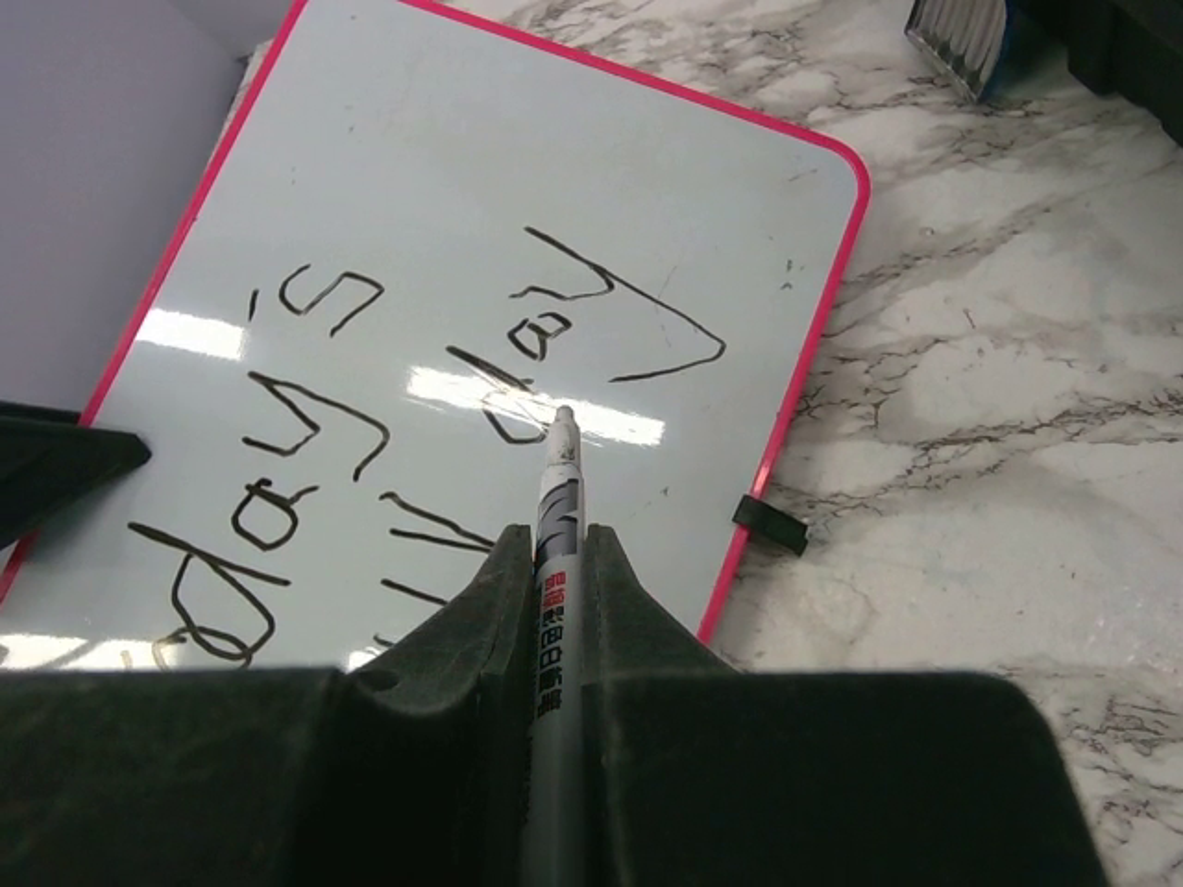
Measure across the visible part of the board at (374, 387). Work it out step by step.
Physical span: about 29.7 cm
Endpoints: (143, 305), (731, 515)
Span in pixels = sqrt((731 - 143)^2 + (515 - 305)^2) = 624 px
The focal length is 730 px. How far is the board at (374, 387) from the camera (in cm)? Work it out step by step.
Distance from the camera = focal length * physical span / span in pixels = 730 * 29.7 / 624 = 34.7 cm
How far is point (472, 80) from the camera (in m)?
0.35
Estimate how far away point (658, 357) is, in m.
0.33
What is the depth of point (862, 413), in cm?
33.7
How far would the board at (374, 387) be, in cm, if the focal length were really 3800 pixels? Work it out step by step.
Distance from the camera = focal length * physical span / span in pixels = 3800 * 29.7 / 624 = 180.9 cm
